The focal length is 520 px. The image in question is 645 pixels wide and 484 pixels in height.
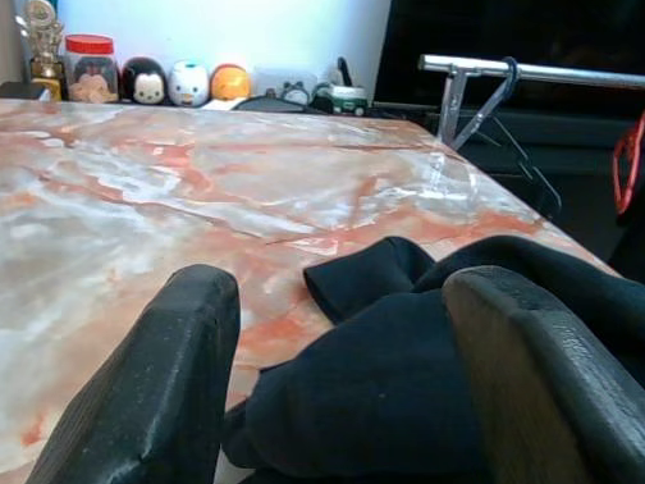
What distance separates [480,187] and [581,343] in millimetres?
550

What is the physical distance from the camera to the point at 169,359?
0.214 ft

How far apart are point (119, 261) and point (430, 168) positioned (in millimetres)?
397

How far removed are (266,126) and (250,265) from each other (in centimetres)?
37.0

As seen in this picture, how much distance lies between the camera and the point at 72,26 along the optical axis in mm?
1154

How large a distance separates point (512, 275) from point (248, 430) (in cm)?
13.7

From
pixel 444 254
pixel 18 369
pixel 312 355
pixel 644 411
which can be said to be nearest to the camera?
pixel 644 411

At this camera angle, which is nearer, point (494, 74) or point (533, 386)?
point (533, 386)

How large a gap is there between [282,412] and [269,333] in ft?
0.425

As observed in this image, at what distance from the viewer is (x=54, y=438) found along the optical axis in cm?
6.1

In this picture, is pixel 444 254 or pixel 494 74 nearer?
pixel 444 254

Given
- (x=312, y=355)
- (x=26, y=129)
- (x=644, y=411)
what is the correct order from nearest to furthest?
(x=644, y=411), (x=312, y=355), (x=26, y=129)

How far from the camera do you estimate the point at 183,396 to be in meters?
0.063

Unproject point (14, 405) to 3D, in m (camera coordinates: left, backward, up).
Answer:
(0.147, -0.242, -0.078)

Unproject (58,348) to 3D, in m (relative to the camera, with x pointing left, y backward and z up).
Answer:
(0.144, -0.280, -0.058)

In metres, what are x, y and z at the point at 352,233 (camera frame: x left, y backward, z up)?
(-0.025, -0.446, 0.007)

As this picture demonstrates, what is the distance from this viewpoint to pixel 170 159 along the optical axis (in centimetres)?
54.6

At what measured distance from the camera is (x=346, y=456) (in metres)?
0.163

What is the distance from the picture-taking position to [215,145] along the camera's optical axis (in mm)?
606

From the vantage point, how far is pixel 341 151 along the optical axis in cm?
64.4

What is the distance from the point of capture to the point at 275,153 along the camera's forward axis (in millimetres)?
611

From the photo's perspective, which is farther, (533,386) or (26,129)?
(26,129)

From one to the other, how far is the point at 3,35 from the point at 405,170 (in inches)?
34.73
